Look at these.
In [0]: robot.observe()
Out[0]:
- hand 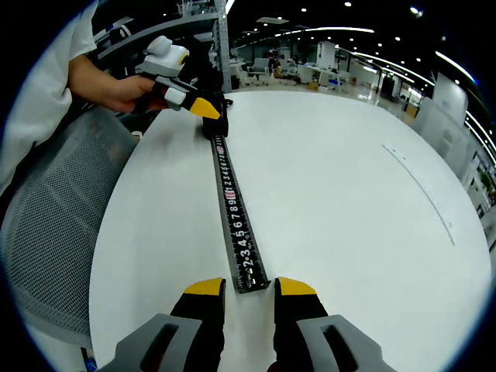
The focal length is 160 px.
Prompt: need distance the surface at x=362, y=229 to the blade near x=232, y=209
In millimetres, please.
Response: 150

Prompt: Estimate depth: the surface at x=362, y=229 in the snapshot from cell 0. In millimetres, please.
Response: 151

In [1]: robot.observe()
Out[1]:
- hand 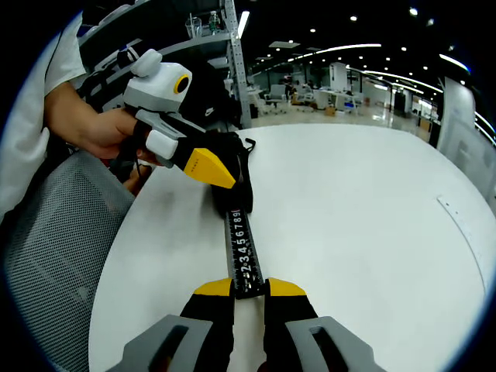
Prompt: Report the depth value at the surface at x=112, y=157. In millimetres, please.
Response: 157

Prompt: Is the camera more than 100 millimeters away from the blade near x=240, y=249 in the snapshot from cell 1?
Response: Yes

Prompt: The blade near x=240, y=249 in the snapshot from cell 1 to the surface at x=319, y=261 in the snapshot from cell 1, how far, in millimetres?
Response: 79

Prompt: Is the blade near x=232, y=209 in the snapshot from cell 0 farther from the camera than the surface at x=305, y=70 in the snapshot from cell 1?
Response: No

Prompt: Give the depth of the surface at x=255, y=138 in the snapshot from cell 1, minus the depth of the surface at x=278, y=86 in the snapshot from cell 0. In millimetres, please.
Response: -3032

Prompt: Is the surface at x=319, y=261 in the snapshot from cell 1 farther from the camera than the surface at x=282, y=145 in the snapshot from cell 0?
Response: No

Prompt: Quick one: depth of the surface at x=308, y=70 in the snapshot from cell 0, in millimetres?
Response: 3405

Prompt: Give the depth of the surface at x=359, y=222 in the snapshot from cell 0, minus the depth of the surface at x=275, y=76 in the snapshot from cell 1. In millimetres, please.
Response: -4404

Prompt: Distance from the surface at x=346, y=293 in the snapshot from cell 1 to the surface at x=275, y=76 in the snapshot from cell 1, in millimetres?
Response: 6204

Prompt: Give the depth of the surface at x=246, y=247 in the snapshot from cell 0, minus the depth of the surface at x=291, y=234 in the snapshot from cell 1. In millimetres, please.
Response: -33

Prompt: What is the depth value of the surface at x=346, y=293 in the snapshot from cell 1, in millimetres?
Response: 111

